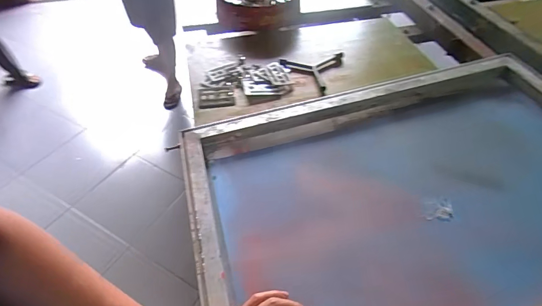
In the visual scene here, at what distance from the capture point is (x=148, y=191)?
75.40 inches

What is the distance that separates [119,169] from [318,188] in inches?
63.91

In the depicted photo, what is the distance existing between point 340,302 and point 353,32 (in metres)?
0.804

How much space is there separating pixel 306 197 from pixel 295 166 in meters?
0.061

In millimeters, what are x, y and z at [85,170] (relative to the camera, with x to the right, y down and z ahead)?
(-1041, 99, 1962)

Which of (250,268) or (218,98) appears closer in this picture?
(250,268)

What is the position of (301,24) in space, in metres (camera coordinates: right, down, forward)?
(0.091, -0.380, 1.039)

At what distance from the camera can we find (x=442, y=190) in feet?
1.831

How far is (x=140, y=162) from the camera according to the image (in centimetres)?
192.5

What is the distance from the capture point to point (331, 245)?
51.2 cm

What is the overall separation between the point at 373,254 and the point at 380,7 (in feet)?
3.009

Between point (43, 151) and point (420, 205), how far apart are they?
6.978ft

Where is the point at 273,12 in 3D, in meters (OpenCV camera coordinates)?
(0.008, -0.407, 1.014)

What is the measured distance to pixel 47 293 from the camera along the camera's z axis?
329mm

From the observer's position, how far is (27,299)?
0.324 meters

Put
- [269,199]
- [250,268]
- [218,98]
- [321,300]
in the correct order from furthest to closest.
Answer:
1. [218,98]
2. [269,199]
3. [250,268]
4. [321,300]

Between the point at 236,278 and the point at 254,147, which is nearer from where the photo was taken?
the point at 236,278

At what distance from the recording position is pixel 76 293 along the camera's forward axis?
0.342m

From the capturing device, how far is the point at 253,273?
1.649 feet

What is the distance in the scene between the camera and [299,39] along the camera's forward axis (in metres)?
1.003

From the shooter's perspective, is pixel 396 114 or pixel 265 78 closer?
pixel 396 114

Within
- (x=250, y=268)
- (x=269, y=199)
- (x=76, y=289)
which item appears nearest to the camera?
(x=76, y=289)

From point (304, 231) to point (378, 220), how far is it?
0.374 feet
